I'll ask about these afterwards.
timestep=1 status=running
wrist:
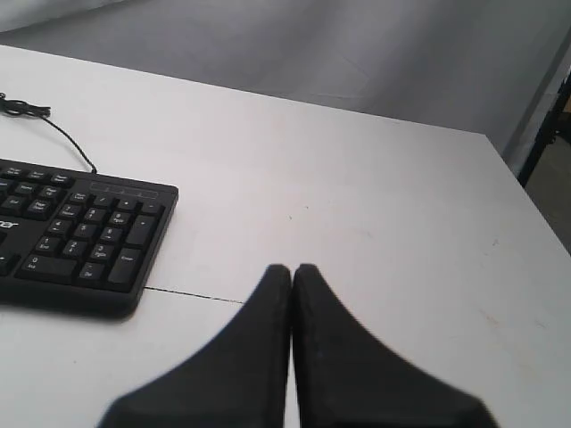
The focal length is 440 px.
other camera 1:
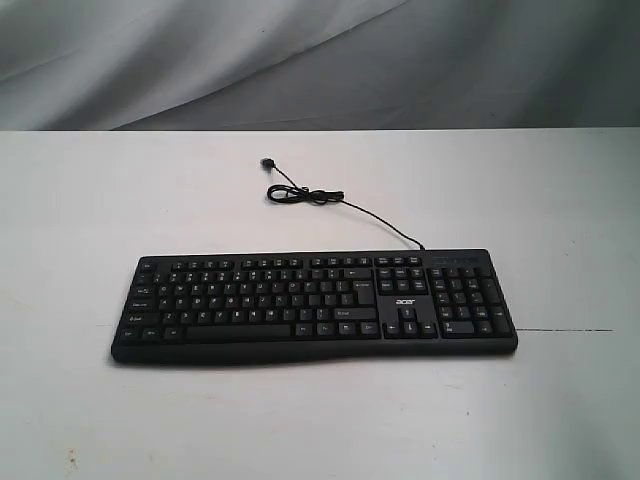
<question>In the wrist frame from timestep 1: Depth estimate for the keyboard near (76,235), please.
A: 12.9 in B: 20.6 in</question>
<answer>A</answer>
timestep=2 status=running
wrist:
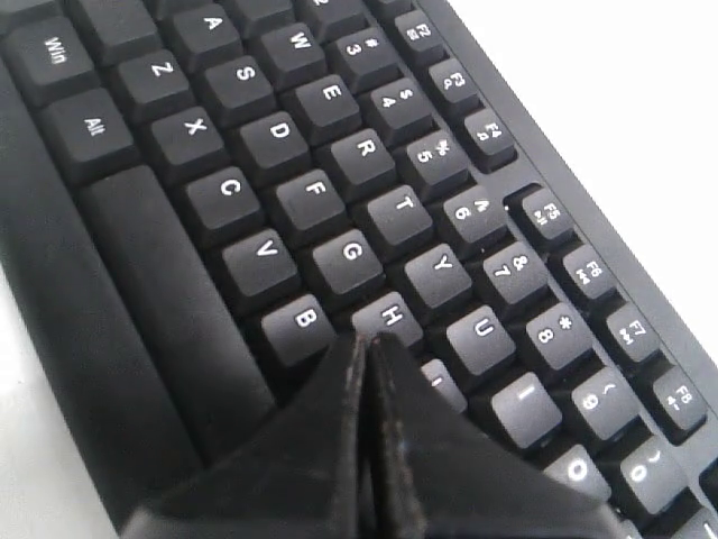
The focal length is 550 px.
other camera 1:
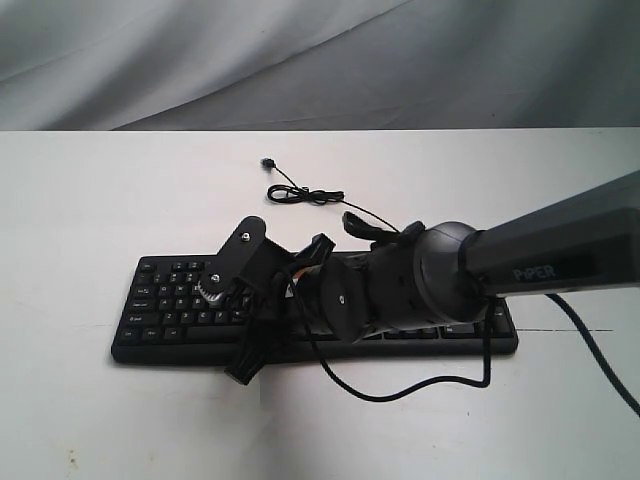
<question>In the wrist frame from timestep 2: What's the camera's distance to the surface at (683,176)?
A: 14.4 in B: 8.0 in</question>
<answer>B</answer>
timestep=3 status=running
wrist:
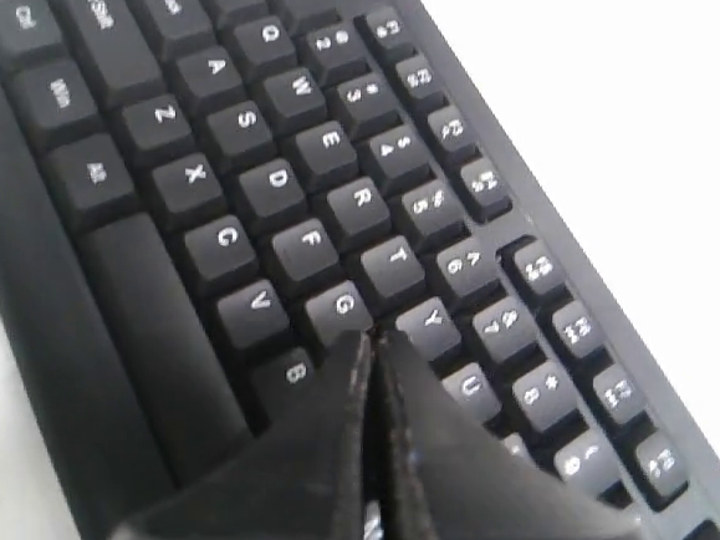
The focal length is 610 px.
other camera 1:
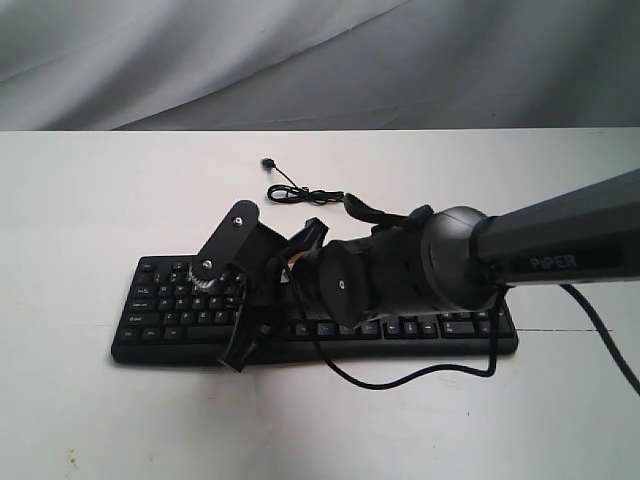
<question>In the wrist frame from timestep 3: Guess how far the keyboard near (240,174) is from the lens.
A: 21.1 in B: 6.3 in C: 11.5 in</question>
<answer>B</answer>
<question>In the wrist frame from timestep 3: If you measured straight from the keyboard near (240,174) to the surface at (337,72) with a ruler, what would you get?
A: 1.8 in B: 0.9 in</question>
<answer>A</answer>
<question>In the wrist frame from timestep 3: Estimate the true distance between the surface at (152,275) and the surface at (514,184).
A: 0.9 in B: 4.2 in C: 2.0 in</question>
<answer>B</answer>
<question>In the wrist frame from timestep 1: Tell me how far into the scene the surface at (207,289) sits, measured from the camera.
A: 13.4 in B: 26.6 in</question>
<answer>A</answer>
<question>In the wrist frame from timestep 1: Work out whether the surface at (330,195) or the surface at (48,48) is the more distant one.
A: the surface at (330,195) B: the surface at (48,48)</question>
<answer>B</answer>
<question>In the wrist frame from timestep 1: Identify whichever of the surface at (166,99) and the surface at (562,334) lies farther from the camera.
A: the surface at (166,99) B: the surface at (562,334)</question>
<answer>A</answer>
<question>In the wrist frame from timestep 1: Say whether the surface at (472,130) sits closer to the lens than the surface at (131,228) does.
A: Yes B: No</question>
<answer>B</answer>
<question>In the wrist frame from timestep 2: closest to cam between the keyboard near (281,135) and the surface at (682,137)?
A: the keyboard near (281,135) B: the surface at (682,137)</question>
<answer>A</answer>
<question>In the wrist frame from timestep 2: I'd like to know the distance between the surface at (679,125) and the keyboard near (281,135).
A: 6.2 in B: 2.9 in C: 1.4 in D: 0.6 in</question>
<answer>A</answer>
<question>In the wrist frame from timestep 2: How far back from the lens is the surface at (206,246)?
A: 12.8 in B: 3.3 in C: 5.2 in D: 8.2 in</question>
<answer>C</answer>
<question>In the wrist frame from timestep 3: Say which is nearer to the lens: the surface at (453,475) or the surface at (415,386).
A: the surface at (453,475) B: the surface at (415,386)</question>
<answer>A</answer>
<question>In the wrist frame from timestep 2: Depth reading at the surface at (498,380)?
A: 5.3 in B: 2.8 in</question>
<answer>A</answer>
